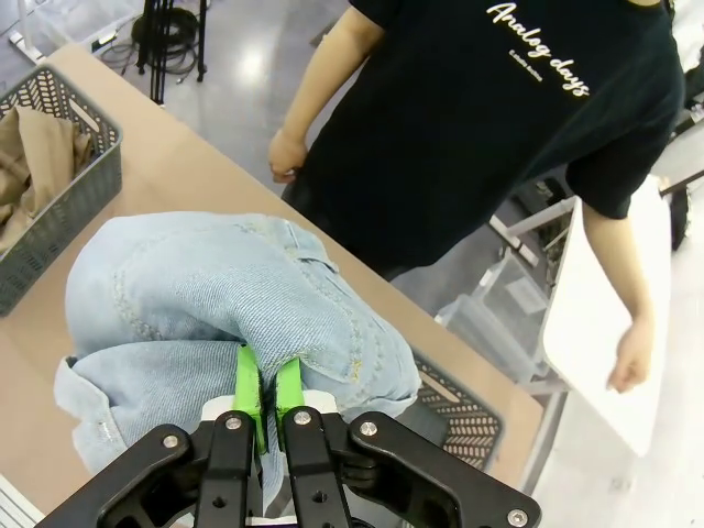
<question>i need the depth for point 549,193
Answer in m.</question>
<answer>Maybe 2.19 metres.</answer>
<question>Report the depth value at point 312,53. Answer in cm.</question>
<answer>Somewhere near 191 centimetres.</answer>
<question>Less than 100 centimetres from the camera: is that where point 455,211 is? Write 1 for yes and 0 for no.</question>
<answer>1</answer>
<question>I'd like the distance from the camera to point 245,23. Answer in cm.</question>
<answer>Depth: 182 centimetres.</answer>
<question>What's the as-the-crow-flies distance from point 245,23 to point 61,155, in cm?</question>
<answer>roughly 183 centimetres</answer>
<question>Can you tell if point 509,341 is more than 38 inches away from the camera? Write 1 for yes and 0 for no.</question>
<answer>1</answer>
